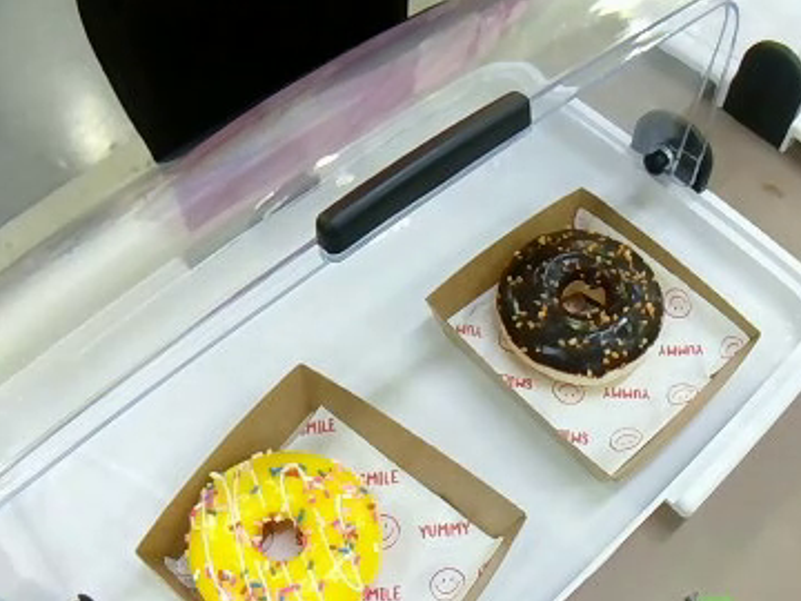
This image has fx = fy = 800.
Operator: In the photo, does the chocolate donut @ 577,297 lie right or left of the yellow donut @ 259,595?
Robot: right
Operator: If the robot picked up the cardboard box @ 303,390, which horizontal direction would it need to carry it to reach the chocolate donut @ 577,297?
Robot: right
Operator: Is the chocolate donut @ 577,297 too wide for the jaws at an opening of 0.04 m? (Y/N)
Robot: Y
